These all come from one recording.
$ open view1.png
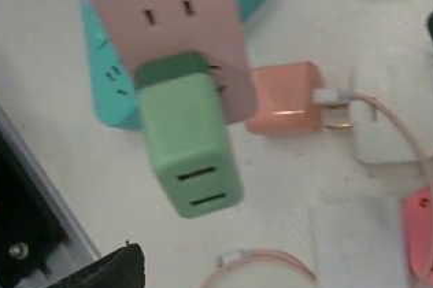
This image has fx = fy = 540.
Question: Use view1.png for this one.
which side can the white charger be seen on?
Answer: Right.

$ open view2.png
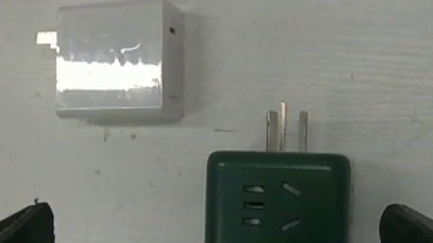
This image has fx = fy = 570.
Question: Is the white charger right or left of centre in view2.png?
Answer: Left.

